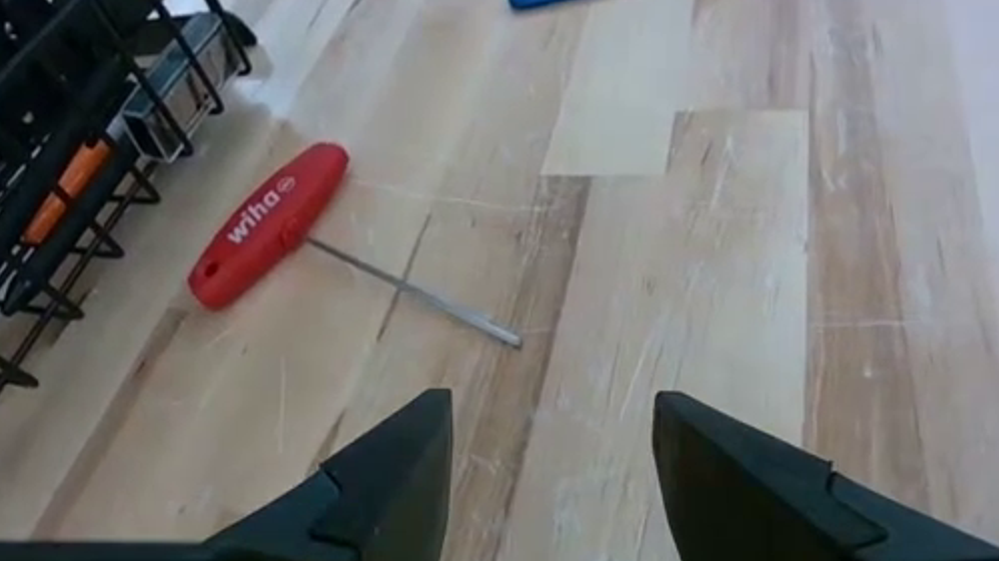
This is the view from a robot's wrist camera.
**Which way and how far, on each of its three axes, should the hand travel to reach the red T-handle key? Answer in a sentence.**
In the end effector's own frame, reaching the red T-handle key takes a move of 8.9 cm to the left, 0.4 cm up and 13.3 cm forward.

